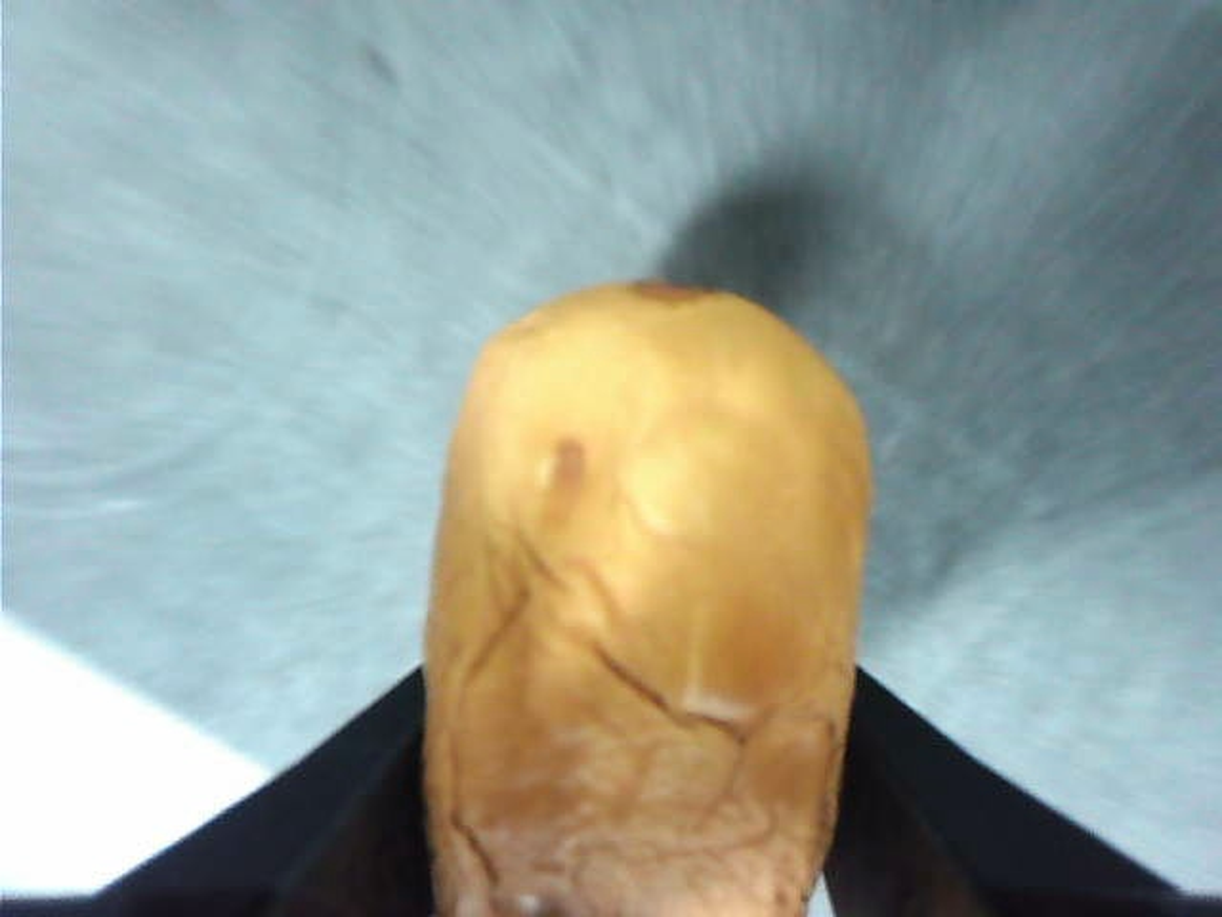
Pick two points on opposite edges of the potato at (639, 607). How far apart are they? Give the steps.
True size ~ 4.4 cm
Opposite edges: (434, 588), (856, 628)
Apparent size = sqrt((856 - 434)**2 + (628 - 588)**2) = 424 px
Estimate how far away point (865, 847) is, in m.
0.087
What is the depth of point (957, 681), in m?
0.160
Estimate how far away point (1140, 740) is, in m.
0.158
